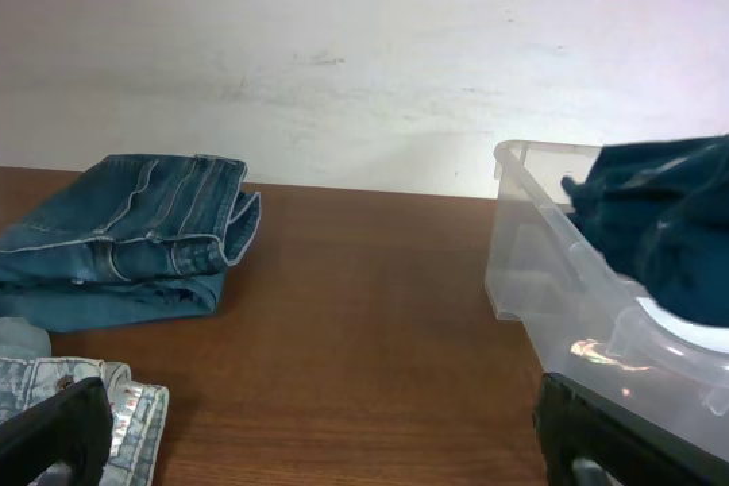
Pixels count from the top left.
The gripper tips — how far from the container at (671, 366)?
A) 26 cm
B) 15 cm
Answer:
B)
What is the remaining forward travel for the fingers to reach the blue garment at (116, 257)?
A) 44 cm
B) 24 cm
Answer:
B)
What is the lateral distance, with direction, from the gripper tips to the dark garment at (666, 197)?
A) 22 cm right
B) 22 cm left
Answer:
A)
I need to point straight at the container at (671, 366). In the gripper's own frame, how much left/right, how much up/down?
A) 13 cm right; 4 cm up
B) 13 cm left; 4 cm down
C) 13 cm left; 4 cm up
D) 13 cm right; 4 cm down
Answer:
D)
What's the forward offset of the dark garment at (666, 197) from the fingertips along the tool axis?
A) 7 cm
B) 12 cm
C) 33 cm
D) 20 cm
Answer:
D)
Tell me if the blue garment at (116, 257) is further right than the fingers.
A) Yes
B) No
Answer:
B)
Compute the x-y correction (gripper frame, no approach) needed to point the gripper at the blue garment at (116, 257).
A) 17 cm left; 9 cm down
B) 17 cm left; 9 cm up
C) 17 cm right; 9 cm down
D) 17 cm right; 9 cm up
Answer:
A)
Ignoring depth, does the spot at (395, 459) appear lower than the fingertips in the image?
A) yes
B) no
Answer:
A)
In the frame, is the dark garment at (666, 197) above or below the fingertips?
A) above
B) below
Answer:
A)
